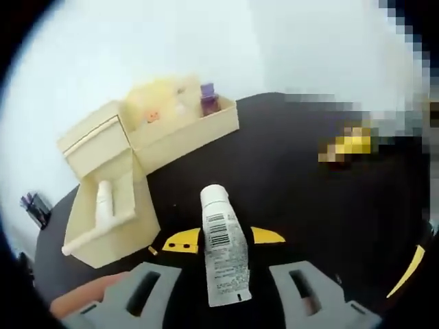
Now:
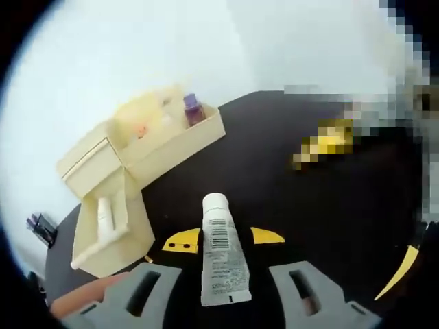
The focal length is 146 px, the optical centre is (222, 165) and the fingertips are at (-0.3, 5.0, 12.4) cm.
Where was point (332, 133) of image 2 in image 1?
[357, 134]
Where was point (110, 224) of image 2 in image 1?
[110, 209]
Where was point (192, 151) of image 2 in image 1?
[204, 141]
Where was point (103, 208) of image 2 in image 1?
[103, 192]
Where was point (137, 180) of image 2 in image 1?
[143, 165]
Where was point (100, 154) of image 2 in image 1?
[106, 133]
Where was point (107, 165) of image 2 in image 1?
[112, 146]
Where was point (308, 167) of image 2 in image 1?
[326, 168]
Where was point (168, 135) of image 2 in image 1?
[181, 122]
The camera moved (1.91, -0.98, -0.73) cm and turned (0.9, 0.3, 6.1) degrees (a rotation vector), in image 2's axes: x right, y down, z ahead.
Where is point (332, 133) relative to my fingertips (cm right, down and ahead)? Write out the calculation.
In image 1: (357, 134)
Lens distortion: too large to triangulate
Estimated depth ≈ 9.4 cm
Right of the camera ≈ 9.2 cm
Down from the camera ≈ -2.6 cm
Offset = (right, down, depth) - fingertips = (9.2, -2.6, 9.4) - (-0.3, 5.0, 12.4) = (9.5, -7.6, -3.0) cm
Is that point where the fingertips would close? no
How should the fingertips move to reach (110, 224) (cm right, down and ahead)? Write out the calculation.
In image 1: (110, 209)
Lens distortion: too large to triangulate
Estimated depth ≈ 17.3 cm
Right of the camera ≈ -18.4 cm
Down from the camera ≈ 9.8 cm
Offset = (right, down, depth) - fingertips = (-18.4, 9.8, 17.3) - (-0.3, 5.0, 12.4) = (-18.1, 4.8, 4.9) cm
Is that point where the fingertips would close? no
